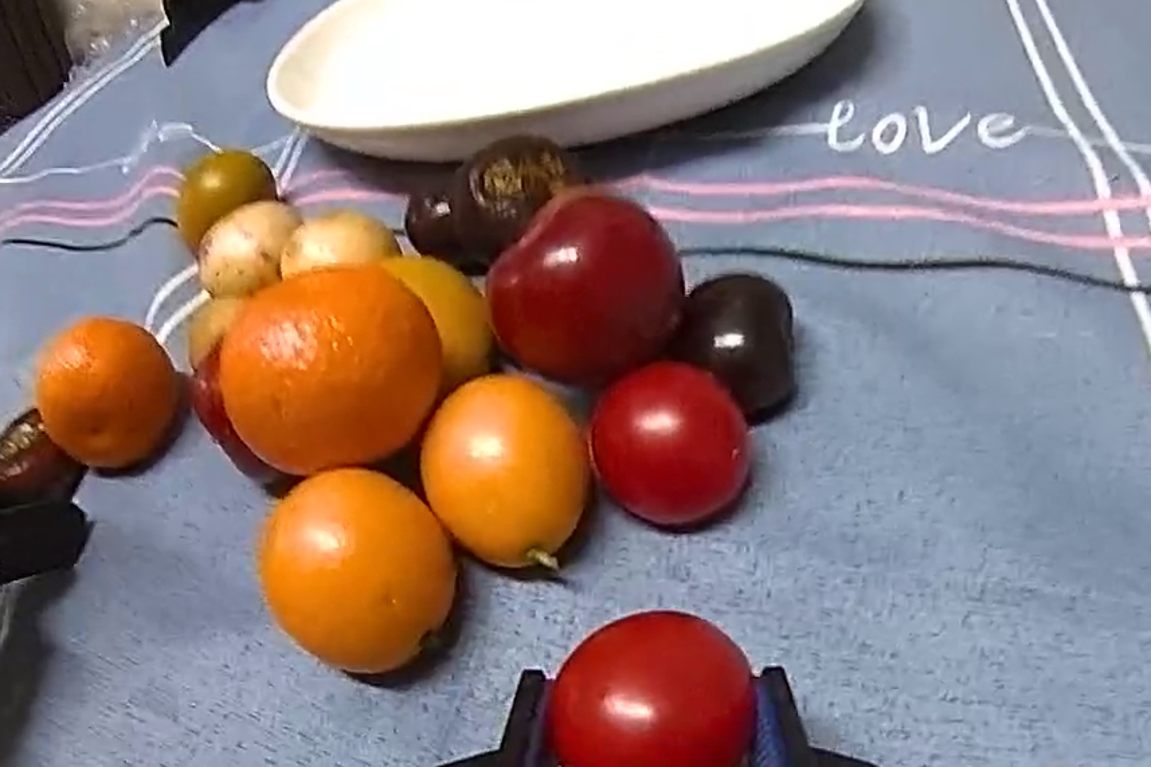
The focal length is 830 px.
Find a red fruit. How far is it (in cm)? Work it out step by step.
Location: (590, 290)
Opposite edges: (525, 366), (655, 219)
Apparent size = √((655 - 525)² + (366 - 219)²) = 196 px
Real size ≈ 4.0 cm
Distance from the camera = focal length × real size / apparent size = 830 × 4.0 / 196 = 16.9 cm
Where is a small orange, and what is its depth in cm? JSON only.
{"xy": [359, 575], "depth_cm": 14.0}
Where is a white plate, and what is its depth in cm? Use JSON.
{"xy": [605, 24], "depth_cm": 32.6}
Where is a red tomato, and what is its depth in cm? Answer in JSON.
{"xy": [657, 697], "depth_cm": 10.6}
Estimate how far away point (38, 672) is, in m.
0.17
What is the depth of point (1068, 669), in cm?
13.5
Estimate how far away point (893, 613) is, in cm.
15.0
